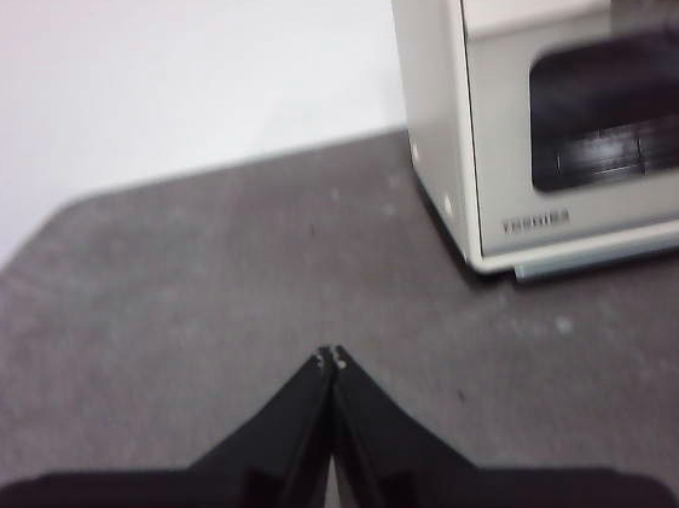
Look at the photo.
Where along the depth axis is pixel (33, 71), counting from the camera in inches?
26.4 in.
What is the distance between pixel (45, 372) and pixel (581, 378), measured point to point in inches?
14.3 in.
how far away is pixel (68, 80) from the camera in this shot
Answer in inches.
26.8 in.
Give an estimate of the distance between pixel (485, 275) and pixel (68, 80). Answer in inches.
22.6 in.
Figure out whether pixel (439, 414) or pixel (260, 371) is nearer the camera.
Pixel (439, 414).
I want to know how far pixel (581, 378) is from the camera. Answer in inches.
11.8 in.
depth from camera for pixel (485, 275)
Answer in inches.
15.8 in.
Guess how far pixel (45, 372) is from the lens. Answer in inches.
15.9 in.
